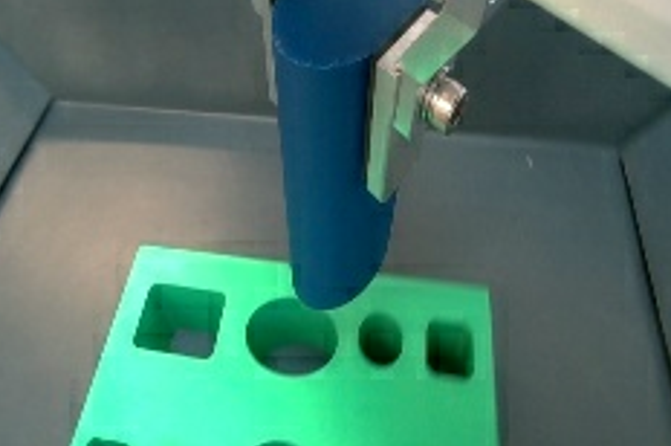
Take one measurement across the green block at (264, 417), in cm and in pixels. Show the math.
Physical size ≈ 23.1 cm
Opposite edges: (82, 417), (496, 417)
Size in pixels = 496 − 82 = 414 px
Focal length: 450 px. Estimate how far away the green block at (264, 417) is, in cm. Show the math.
Distance from the camera = focal length × physical size ÷ size in pixels = 450 × 23.1 ÷ 414 = 25.1 cm
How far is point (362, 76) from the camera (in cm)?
11.3
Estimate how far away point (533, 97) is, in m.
0.374
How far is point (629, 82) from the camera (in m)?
0.348
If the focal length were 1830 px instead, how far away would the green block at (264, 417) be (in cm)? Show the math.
Distance from the camera = focal length × physical size ÷ size in pixels = 1830 × 23.1 ÷ 414 = 102.1 cm
